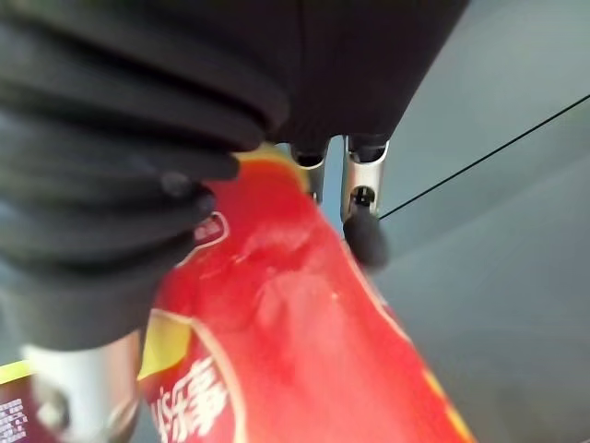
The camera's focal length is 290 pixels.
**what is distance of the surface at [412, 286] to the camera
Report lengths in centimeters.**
I'd say 23.7 cm.

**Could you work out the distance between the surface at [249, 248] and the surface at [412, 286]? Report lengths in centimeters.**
19.7 cm or so.

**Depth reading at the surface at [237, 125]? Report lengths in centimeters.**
I'd say 6.0 cm.

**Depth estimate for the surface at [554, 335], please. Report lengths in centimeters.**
I'd say 20.7 cm.

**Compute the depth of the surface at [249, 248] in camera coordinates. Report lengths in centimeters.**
That's 8.2 cm.

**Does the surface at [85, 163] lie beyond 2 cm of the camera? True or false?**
true

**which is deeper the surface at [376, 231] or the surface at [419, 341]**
The surface at [419, 341] is farther.

